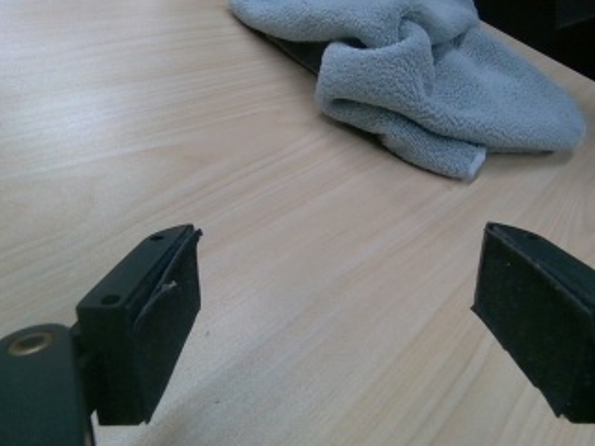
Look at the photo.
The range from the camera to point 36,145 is 192 millimeters.
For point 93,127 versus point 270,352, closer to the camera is point 270,352.
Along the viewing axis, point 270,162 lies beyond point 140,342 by 161 millimeters.
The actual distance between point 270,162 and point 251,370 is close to 120 millimeters.
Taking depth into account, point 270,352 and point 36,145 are 148 millimeters apart.
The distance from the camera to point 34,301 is 143 millimeters.
